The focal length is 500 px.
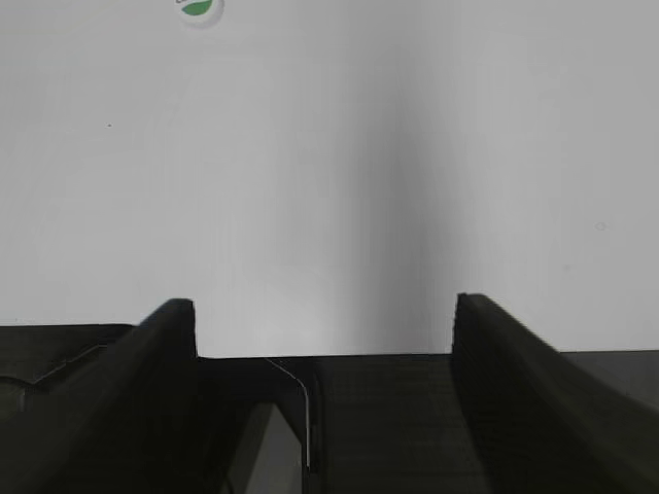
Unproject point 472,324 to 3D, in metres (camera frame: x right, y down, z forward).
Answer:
(0.029, 0.020, 0.106)

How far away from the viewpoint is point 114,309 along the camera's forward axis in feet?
1.106

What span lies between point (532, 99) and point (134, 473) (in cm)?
33.3

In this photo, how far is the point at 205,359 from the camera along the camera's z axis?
342 mm

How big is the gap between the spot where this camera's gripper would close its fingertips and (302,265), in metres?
0.218

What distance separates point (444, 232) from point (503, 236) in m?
0.039

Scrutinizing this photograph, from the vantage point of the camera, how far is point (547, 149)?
1.120 feet

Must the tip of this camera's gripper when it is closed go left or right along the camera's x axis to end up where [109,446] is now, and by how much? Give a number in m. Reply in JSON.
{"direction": "left", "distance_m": 0.032}

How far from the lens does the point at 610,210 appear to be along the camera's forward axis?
1.116 feet

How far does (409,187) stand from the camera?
340mm

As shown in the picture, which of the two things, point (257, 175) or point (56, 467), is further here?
point (257, 175)

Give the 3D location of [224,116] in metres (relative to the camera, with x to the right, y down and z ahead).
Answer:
(-0.072, -0.075, 0.341)

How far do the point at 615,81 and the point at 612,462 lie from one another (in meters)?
0.347

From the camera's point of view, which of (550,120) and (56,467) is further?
(550,120)

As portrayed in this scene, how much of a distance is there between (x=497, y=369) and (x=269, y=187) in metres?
0.261

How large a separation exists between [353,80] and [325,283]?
0.138 metres

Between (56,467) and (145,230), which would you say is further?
(145,230)

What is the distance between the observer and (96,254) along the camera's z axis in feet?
1.109

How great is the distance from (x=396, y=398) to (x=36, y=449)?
2.741 ft

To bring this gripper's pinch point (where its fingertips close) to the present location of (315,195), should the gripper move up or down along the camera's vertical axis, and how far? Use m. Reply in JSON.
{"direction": "up", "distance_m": 0.048}

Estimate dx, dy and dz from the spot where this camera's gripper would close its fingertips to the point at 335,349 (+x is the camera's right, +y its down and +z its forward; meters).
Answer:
(0.003, 0.055, 0.215)

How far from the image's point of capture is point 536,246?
0.339 meters

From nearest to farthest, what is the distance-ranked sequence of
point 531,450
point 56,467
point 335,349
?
point 56,467 → point 531,450 → point 335,349

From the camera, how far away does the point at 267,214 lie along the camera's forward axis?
33.9cm

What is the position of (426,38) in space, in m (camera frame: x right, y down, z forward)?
(0.064, -0.128, 0.343)

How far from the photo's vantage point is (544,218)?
0.340m

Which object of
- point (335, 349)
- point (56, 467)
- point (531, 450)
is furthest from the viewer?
point (335, 349)
